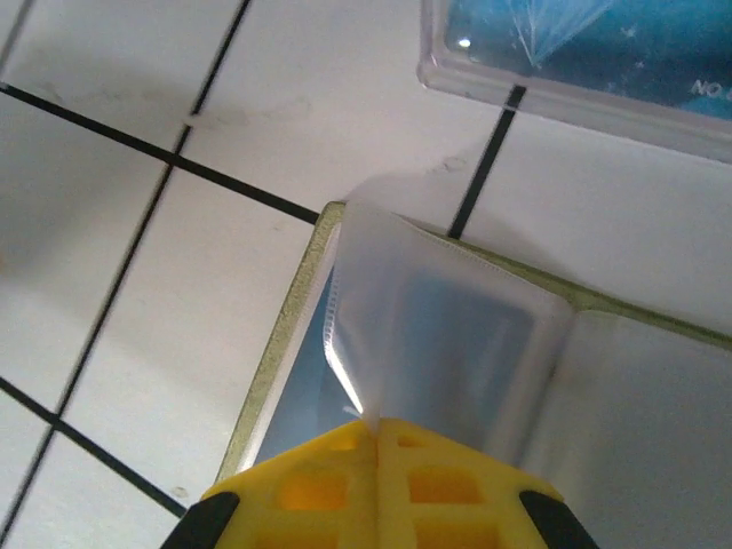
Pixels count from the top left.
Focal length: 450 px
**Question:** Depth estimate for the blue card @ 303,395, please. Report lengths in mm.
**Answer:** Close to 131 millimeters.

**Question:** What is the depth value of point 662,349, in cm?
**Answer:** Close to 10.5 centimeters.

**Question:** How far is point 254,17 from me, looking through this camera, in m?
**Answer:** I'd say 0.154 meters.

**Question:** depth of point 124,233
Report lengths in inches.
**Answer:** Depth: 6.2 inches.

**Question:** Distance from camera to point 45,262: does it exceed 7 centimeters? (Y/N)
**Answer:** Y

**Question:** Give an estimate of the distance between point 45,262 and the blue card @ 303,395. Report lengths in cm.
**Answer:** Just about 11.3 centimeters.

